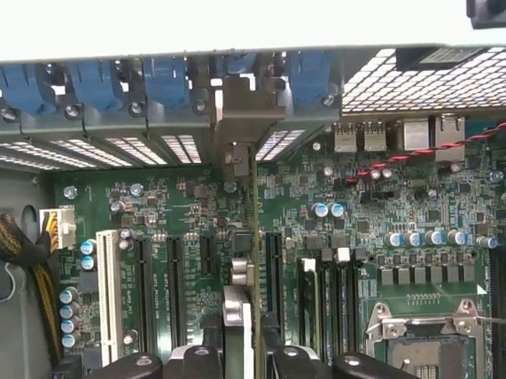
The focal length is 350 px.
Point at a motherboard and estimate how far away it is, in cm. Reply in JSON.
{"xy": [375, 263], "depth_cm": 22.0}
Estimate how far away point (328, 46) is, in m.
0.071
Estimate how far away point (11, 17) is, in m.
0.068
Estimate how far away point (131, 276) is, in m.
0.219
